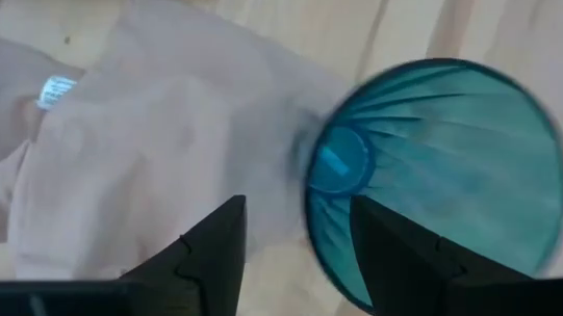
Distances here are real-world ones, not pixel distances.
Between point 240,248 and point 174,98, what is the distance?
0.18m

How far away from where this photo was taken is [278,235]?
280 mm

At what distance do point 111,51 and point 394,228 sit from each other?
26.7cm

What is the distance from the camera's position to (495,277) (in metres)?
0.06

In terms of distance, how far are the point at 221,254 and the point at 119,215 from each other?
0.20 metres

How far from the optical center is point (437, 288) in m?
0.06

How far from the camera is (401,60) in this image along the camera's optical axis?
28.0cm

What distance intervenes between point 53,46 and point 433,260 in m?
0.31

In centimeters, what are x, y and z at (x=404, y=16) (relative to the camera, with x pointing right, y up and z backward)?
(10.0, 11.6, -27.6)

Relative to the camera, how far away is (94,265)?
9.21 inches

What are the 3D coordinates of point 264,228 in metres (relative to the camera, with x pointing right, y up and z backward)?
(-0.014, -0.056, -0.271)

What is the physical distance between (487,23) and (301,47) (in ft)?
0.51

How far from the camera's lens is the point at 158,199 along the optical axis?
259 mm

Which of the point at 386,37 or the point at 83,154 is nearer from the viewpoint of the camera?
the point at 83,154

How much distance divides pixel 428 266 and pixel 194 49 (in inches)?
9.69

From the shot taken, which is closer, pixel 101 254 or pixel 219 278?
pixel 219 278

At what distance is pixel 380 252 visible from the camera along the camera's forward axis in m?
0.08

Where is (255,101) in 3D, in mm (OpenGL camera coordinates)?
(-19, 42, -246)

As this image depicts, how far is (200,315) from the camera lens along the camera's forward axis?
5.9 centimetres

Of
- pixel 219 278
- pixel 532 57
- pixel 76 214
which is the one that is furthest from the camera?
pixel 532 57

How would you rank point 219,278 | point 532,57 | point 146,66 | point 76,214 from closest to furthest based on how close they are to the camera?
point 219,278
point 76,214
point 146,66
point 532,57

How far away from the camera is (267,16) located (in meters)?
0.27
